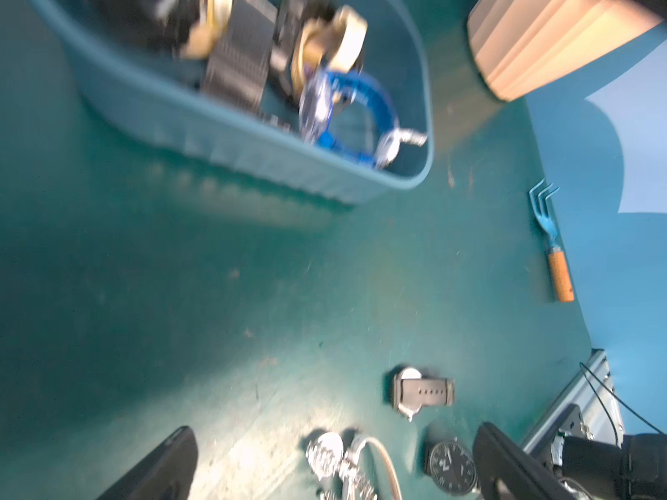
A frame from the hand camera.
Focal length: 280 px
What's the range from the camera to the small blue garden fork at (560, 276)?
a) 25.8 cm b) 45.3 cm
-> b) 45.3 cm
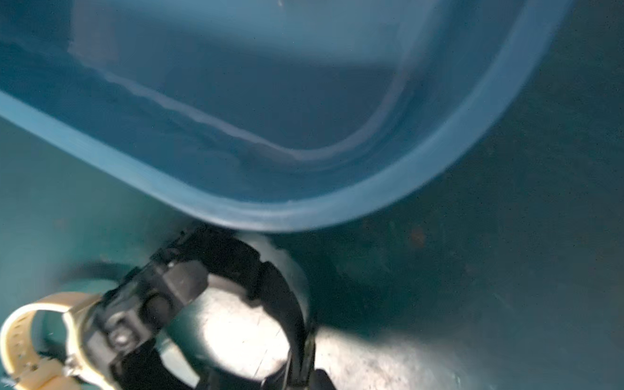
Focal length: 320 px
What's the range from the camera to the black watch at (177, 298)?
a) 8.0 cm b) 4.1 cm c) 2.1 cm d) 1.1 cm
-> a) 8.0 cm
